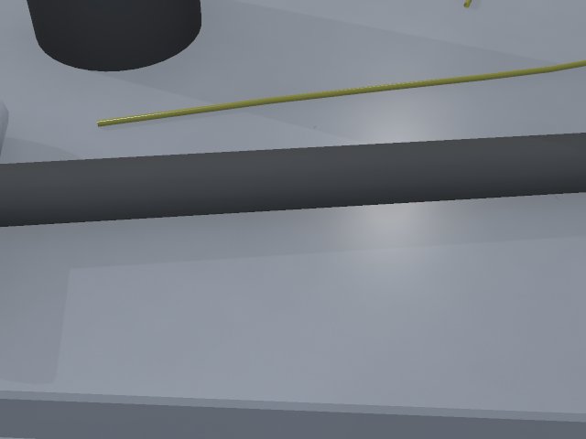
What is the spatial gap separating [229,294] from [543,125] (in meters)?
0.174

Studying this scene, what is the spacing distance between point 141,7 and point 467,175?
175 mm

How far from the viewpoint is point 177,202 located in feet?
1.030

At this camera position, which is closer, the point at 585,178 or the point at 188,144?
the point at 585,178

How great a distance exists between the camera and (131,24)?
38.6 cm

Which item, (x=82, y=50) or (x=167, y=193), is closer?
(x=167, y=193)

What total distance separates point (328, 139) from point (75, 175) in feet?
0.381

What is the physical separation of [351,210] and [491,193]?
5.7 centimetres

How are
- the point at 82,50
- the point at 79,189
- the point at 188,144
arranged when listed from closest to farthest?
the point at 79,189 < the point at 188,144 < the point at 82,50

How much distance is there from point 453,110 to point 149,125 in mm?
143

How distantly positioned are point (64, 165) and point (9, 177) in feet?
0.069

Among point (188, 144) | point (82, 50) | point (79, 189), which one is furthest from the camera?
point (82, 50)

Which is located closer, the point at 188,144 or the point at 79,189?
the point at 79,189

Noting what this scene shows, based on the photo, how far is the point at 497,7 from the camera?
0.449 meters

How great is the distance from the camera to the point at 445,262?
31.4cm

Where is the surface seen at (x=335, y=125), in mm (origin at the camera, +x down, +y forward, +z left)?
(-44, 373, -20)

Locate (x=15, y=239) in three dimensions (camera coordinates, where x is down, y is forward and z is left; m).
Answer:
(0.008, 0.320, 0.111)

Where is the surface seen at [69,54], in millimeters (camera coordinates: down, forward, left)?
(-82, 399, 111)

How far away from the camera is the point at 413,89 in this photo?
15.52 inches

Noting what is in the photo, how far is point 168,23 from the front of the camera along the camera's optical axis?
0.397 meters

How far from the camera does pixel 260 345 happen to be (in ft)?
0.936

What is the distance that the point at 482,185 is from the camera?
0.323m

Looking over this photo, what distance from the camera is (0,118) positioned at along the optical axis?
0.347 metres
